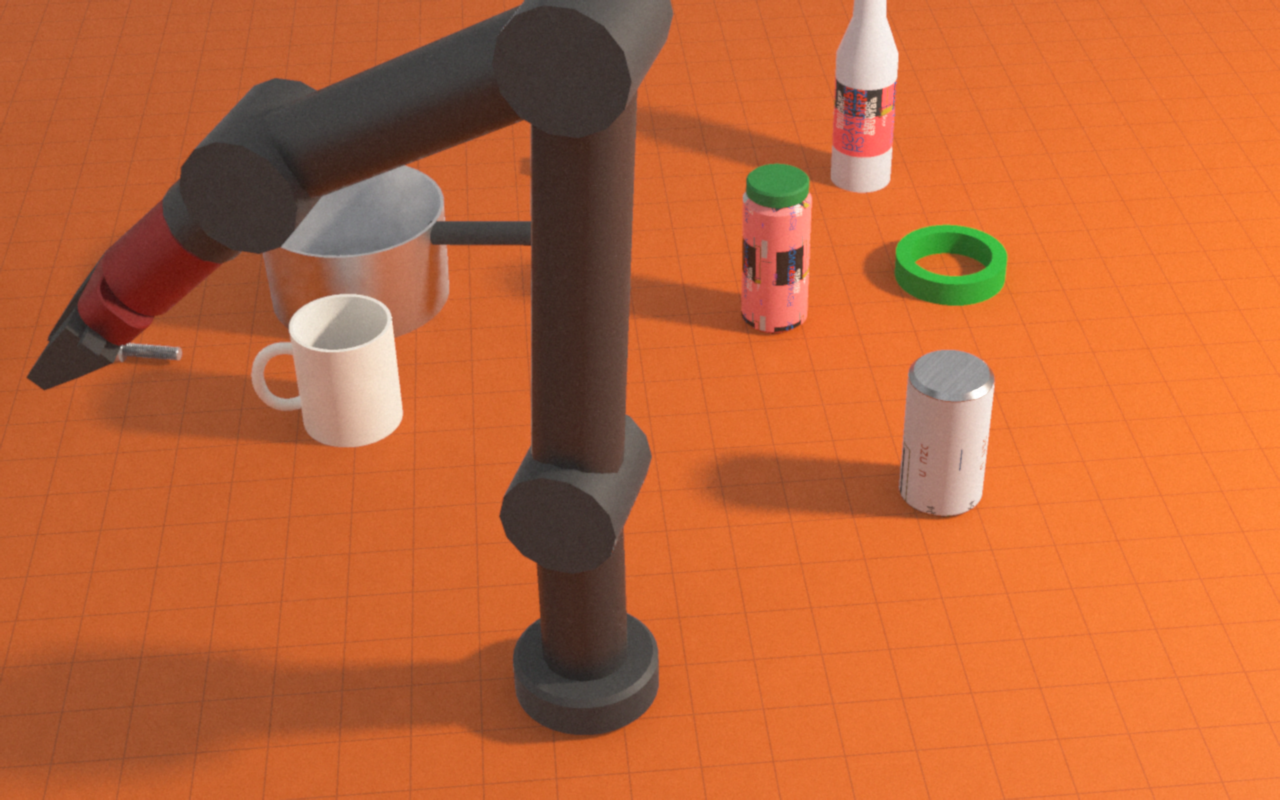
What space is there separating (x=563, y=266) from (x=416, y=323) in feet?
2.09

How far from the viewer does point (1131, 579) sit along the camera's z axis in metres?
1.47

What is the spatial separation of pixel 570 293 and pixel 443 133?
0.395ft

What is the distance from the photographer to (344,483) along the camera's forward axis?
157.8cm

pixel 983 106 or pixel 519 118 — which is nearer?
pixel 519 118

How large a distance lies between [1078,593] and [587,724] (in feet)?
1.30

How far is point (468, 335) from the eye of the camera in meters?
1.75

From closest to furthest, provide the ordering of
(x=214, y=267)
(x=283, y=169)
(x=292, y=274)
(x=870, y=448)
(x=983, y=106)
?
(x=283, y=169) → (x=214, y=267) → (x=870, y=448) → (x=292, y=274) → (x=983, y=106)

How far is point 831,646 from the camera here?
141.5 centimetres

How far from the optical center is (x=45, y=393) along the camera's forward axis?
5.533ft

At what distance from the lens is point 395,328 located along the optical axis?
1.74 m

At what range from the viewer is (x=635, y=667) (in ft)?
4.44

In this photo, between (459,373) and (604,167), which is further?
(459,373)

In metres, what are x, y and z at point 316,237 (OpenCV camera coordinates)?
(-0.310, -0.156, 1.840)

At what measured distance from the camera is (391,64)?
1128 mm

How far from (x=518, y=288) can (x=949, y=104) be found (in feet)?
1.86

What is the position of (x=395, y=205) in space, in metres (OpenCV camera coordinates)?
(-0.233, -0.185, 1.832)
